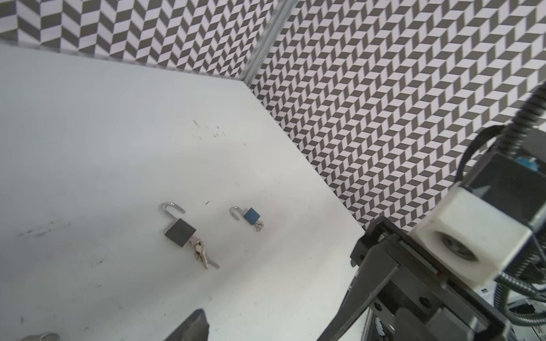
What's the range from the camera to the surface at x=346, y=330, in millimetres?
129 millimetres
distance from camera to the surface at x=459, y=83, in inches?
21.2 inches
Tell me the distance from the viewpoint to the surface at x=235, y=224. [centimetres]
41.1 centimetres
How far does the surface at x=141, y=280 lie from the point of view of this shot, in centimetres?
28.1 centimetres
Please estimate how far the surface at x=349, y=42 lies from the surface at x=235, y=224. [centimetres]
57.7 centimetres
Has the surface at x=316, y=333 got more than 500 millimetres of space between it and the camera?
No
